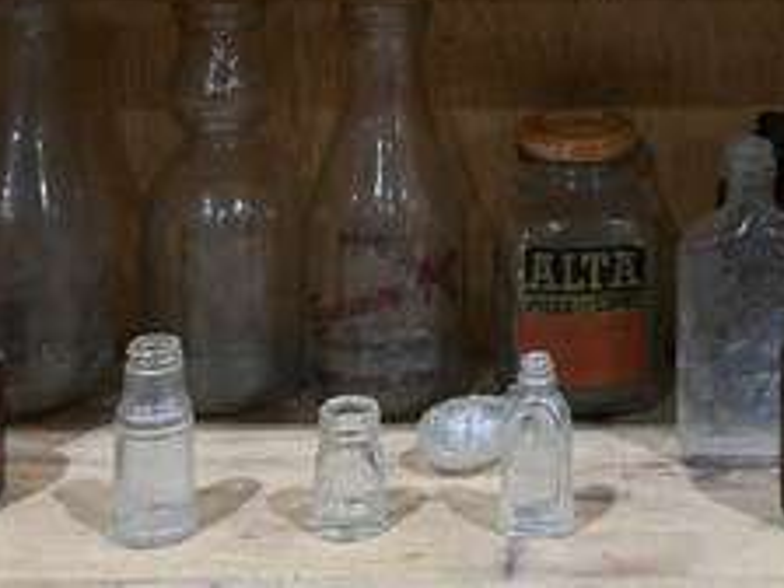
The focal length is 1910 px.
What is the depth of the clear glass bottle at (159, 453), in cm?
100.5
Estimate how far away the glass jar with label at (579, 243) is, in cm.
122.4
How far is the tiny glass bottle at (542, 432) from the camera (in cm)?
101.3
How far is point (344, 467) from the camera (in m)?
1.018
